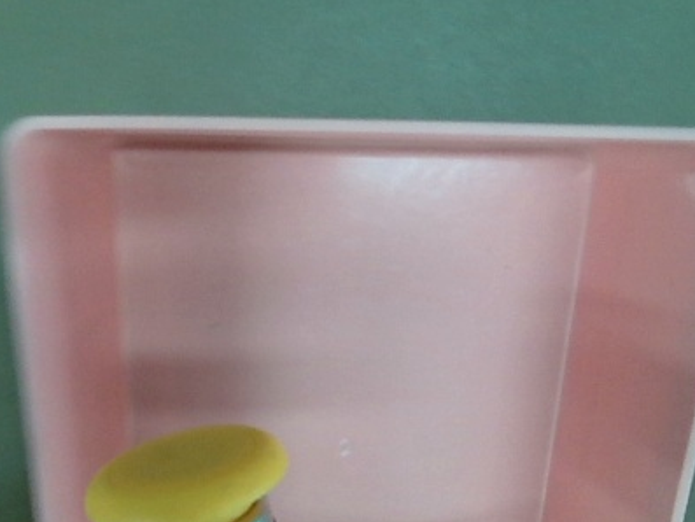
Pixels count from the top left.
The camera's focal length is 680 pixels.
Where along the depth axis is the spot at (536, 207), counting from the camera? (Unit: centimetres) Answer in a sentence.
The camera sees the spot at (536, 207) at a depth of 32.2 cm.

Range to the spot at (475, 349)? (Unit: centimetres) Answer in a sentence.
The spot at (475, 349) has a depth from the camera of 33.6 cm.

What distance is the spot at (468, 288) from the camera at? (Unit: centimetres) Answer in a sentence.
From the viewpoint of this photo, the spot at (468, 288) is 32.8 cm away.

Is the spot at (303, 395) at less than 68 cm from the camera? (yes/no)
yes

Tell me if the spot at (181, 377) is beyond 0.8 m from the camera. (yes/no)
no

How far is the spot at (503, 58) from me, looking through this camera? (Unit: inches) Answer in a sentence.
The camera is separated from the spot at (503, 58) by 12.2 in.

